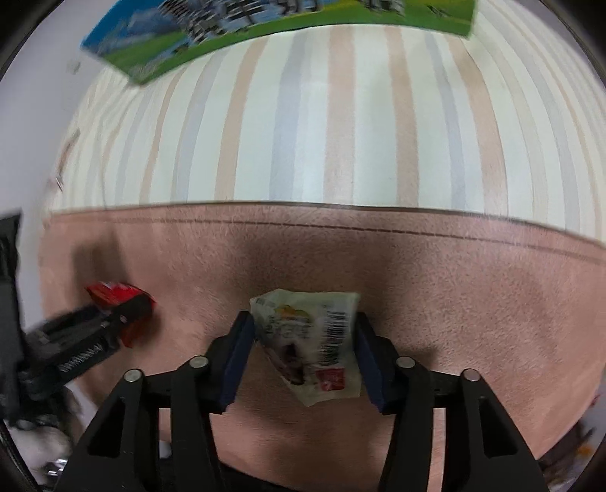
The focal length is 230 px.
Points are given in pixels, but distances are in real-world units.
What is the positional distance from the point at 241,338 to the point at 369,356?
5.6 centimetres

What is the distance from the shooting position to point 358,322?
107mm

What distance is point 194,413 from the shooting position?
0.167 ft

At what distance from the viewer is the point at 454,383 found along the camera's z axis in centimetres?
6.5

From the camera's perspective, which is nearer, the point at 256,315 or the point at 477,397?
the point at 477,397

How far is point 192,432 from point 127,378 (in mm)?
38

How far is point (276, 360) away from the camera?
0.12 metres

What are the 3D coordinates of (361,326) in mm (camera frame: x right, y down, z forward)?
(28, 33, 104)

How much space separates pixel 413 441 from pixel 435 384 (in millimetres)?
32

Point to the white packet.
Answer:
[310,340]

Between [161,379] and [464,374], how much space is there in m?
0.12

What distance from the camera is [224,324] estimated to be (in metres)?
0.14

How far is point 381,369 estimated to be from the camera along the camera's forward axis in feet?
0.25

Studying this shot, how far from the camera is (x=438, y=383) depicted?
67mm

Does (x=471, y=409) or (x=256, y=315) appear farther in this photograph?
(x=256, y=315)

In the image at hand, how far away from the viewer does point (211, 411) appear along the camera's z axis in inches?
2.41

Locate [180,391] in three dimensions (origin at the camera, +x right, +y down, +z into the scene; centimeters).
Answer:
(-4.0, 4.4, 5.9)
